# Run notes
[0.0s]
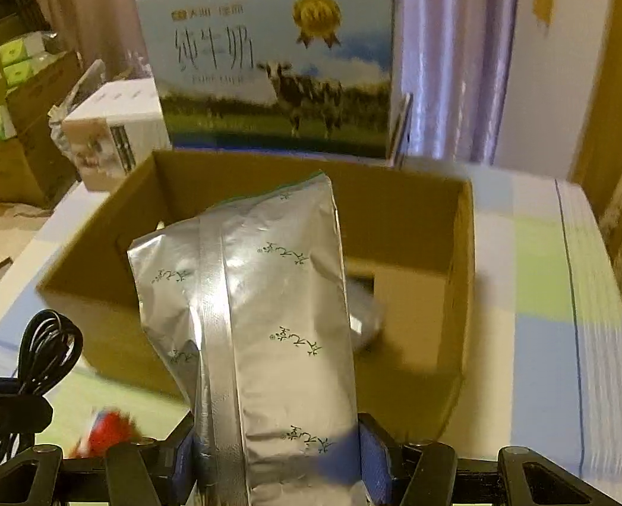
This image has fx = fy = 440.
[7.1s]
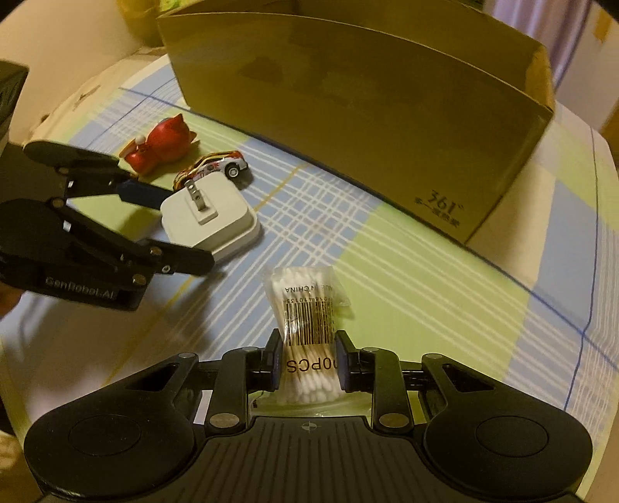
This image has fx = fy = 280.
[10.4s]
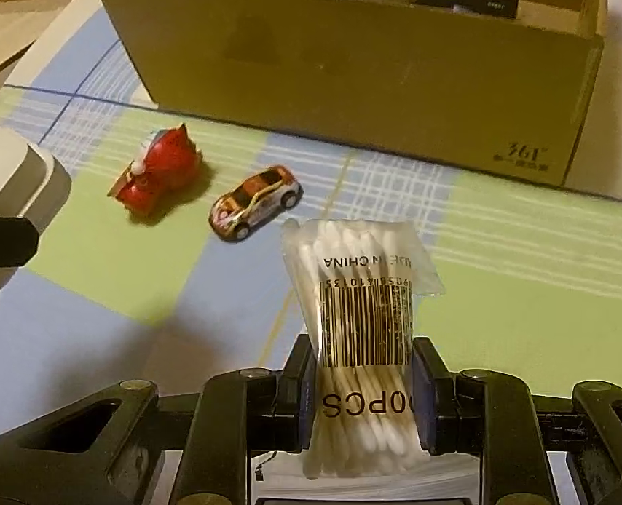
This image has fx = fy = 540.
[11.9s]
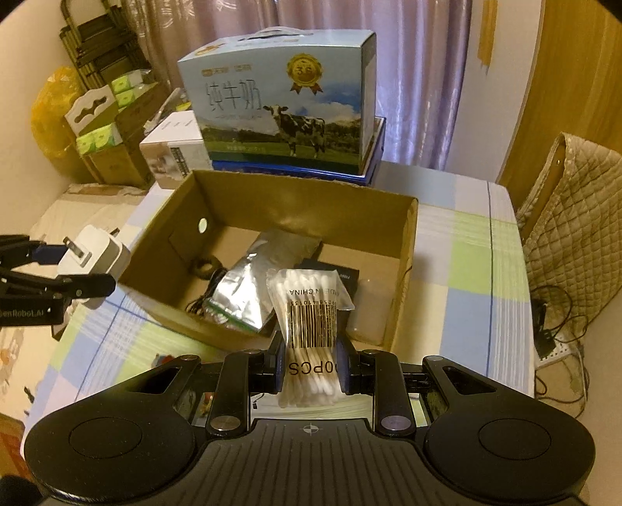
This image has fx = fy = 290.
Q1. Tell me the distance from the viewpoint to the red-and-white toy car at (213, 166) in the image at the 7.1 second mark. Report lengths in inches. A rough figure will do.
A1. 8 inches

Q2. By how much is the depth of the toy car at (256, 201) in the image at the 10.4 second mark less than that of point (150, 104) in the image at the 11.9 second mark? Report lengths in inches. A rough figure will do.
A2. 26 inches

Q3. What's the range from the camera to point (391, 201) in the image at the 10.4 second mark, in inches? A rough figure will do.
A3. 14 inches

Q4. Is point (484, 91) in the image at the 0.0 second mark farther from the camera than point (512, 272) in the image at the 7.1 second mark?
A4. yes

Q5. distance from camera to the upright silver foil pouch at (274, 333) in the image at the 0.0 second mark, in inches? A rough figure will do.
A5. 5 inches

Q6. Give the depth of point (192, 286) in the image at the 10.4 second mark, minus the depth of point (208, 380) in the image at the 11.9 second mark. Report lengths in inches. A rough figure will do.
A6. 11 inches

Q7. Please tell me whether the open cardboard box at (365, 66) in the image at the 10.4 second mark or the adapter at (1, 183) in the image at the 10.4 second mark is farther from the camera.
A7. the open cardboard box

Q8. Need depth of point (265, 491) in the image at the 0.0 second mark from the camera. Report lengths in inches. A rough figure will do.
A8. 4 inches

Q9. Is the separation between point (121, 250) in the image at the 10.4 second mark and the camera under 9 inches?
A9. no

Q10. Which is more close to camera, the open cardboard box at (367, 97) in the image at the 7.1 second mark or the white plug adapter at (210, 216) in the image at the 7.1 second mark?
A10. the open cardboard box

